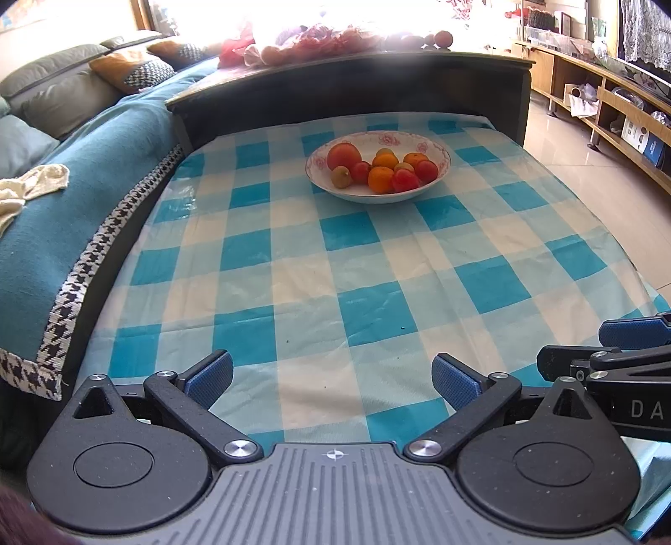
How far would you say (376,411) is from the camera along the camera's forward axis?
0.649 feet

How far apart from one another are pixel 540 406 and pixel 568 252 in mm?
275

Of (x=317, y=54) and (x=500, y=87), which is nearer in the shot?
(x=317, y=54)

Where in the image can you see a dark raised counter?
(357,90)

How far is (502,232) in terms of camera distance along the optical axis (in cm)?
29.6

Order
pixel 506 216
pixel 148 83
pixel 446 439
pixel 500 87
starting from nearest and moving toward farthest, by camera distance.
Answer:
pixel 446 439
pixel 506 216
pixel 500 87
pixel 148 83

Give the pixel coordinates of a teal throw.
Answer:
[63,218]

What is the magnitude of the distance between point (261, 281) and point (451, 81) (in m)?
0.456

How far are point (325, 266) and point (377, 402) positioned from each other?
14.2cm

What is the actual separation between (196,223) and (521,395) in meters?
0.388

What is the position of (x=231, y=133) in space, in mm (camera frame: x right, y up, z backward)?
(-173, 253, -465)

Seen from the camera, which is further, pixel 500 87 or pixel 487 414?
pixel 500 87

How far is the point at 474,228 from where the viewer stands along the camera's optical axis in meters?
0.307

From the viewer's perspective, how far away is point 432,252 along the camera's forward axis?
29.3cm

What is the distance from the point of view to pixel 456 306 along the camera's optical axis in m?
0.247

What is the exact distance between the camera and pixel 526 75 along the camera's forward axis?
15.77 inches

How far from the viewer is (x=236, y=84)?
0.391 meters

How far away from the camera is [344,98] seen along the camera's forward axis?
17.53 inches

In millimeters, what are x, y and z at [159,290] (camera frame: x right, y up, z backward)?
(-184, -7, -294)
